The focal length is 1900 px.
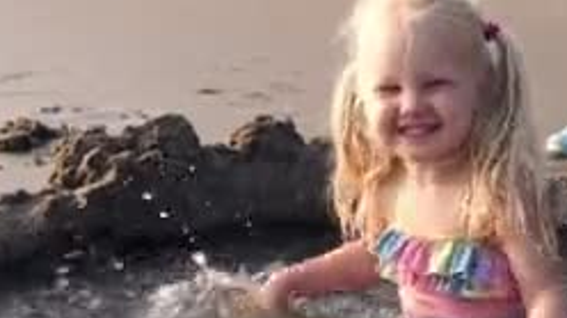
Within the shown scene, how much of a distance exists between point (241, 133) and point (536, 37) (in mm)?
2356

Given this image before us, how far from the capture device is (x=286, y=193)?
5080 millimetres

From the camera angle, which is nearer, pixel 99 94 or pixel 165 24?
pixel 99 94

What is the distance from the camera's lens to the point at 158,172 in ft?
16.1

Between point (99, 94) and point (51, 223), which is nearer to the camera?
point (51, 223)

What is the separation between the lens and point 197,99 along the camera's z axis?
242 inches

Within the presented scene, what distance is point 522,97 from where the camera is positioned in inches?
161

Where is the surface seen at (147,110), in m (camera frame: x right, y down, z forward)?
(-0.43, -0.15, 6.01)

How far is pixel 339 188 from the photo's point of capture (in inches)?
179

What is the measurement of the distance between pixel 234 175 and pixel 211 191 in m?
0.08

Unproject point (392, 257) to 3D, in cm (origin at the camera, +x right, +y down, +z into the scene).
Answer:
(25, 22, 433)

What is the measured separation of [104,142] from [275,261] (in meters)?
0.55

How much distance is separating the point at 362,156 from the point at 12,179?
1.21 meters

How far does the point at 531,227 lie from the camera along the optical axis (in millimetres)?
4125

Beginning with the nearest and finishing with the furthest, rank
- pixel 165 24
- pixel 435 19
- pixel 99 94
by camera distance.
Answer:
pixel 435 19 < pixel 99 94 < pixel 165 24

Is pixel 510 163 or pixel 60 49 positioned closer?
pixel 510 163

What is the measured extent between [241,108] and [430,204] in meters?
1.87

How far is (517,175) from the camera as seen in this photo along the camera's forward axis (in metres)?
4.10

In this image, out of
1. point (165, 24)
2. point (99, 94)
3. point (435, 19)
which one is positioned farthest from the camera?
point (165, 24)

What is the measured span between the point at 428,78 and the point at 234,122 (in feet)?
6.19

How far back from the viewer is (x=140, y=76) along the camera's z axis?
649cm

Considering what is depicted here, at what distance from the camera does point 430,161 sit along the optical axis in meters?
4.20

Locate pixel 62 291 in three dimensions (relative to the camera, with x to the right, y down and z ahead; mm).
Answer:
(-517, 311, 4474)
